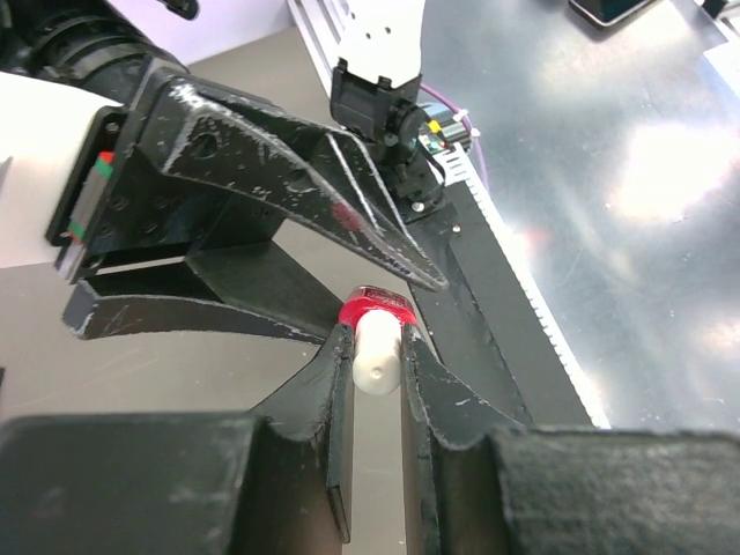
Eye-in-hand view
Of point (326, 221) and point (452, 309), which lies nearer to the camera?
Point (326, 221).
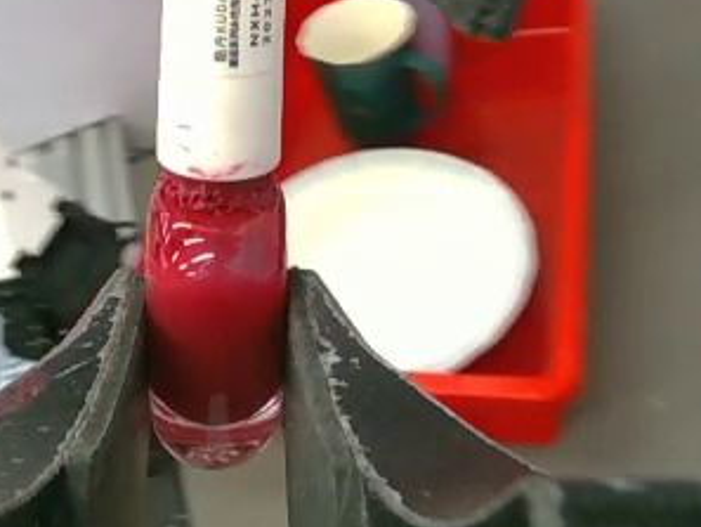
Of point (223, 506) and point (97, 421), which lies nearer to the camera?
Point (97, 421).
